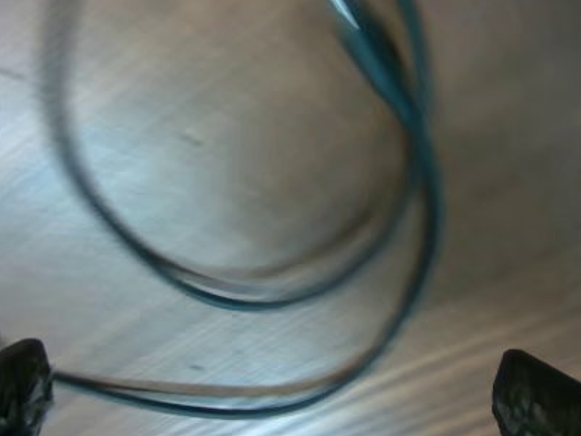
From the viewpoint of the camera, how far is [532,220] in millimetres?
160

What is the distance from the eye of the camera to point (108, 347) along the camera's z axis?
0.604ft

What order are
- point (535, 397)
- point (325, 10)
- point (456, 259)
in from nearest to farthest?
point (535, 397) → point (325, 10) → point (456, 259)

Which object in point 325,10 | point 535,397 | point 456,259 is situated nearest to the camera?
point 535,397

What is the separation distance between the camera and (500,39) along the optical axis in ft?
0.472

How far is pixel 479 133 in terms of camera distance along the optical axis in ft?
0.500

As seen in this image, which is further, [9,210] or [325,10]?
[9,210]

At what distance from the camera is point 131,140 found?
0.159m

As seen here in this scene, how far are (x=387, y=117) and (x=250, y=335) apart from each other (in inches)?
3.70

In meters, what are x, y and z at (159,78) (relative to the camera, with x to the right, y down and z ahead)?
(-0.044, -0.046, 0.153)

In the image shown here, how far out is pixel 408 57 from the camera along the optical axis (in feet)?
0.481

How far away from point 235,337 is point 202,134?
77 mm

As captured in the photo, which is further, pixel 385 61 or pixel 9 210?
pixel 9 210

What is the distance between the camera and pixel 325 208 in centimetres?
16.3

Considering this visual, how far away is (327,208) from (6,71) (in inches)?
4.71

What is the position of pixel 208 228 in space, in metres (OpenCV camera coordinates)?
(-0.029, 0.004, 0.167)

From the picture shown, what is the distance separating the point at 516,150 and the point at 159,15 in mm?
124

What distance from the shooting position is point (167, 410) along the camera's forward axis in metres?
0.191

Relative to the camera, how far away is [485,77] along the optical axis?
0.483 feet

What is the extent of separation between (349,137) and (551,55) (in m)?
0.067

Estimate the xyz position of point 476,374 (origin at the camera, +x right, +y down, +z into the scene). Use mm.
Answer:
(70, 59, 178)

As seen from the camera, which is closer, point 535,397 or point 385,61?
point 535,397

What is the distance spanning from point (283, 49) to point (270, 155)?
3.4cm
